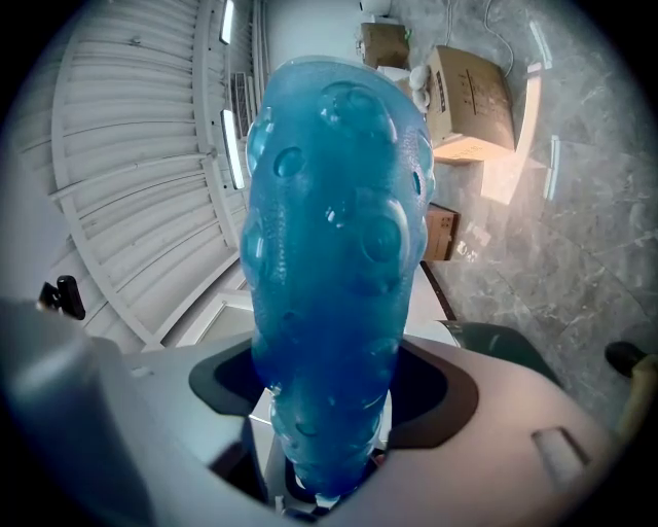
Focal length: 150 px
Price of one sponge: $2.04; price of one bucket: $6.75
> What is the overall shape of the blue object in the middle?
Long and rounded, with bumps
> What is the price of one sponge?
$2.04
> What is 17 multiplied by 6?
102
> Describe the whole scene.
A bumpy, translucent blue object stands out in the middle of a wide fisheye view, with pale gripper parts below it. Behind it is an indoor space with a white ribbed surface and strip lights on the left. On the right, brown boxes sit on a shiny grey floor.
> distance camera the point near (334,258)
0.05 metres
> Estimate, in the real 3D scene, the distance from the spot at (212,226) to the spot at (207,303).
1.06 metres
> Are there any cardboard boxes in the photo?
Yes, there are cardboard boxes on the floor.
